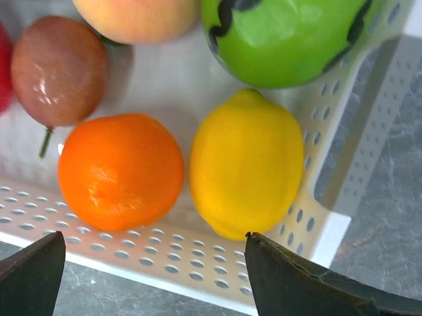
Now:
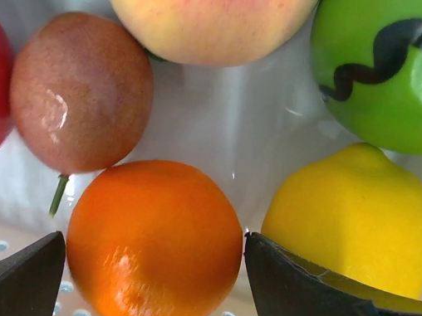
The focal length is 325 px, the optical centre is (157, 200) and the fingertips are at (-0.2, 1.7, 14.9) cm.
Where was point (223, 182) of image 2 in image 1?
[167, 127]
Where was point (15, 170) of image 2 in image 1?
[17, 133]
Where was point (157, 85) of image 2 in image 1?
[111, 61]
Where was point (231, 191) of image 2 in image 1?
[173, 130]
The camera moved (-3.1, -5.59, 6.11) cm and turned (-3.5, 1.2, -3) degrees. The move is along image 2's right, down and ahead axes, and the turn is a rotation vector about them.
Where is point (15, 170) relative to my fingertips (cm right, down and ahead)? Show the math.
In image 1: (17, 133)
Lens distortion: small
Without the rotation = (17, 133) rotated by (3.5, -1.2, 3) degrees = (11, 104)
Shift in y = 104 − 170 = -66 px
Pixels from centre = 104 − 200 = -96 px
Depth = (focal length × move down − pixels from centre × move ahead) ÷ shift = (325 × (-5.59) − (-96) × 6.11) ÷ (-66) = (-1816.75 − (-586.56)) ÷ (-66) = -1230.19 ÷ (-66) = 18.6 cm
Right of the camera = (x − centre x) × depth ÷ focal length = (15 − 157) × 18.6 ÷ 325 = -8.1 cm
Down from the camera = (y − centre y) × depth ÷ focal length = (170 − 200) × 18.6 ÷ 325 = -1.7 cm
From the fingertips = (right, down, depth) − fingertips = (-8.1, -1.7, 18.6) − (-0.2, 1.7, 14.9) = (-7.9, -3.4, 3.7) cm
Would closing now pinch that exact spot? no
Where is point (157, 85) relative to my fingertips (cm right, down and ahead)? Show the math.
In image 1: (111, 61)
Lens distortion: small
Without the rotation = (111, 61) rotated by (3.5, -1.2, 3) degrees = (111, 34)
Shift in y = 34 − 85 = -51 px
Pixels from centre = 34 − 200 = -166 px
Depth = (focal length × move down − pixels from centre × move ahead) ÷ shift = (325 × (-5.59) − (-166) × 6.11) ÷ (-51) = (-1816.75 − (-1014.26)) ÷ (-51) = -802.49 ÷ (-51) = 15.7 cm
Right of the camera = (x − centre x) × depth ÷ focal length = (157 − 157) × 15.7 ÷ 325 = 0.0 cm
Down from the camera = (y − centre y) × depth ÷ focal length = (85 − 200) × 15.7 ÷ 325 = -5.6 cm
From the fingertips = (right, down, depth) − fingertips = (0.0, -5.6, 15.7) − (-0.2, 1.7, 14.9) = (0.2, -7.3, 0.8) cm
Would closing now pinch that exact spot? no
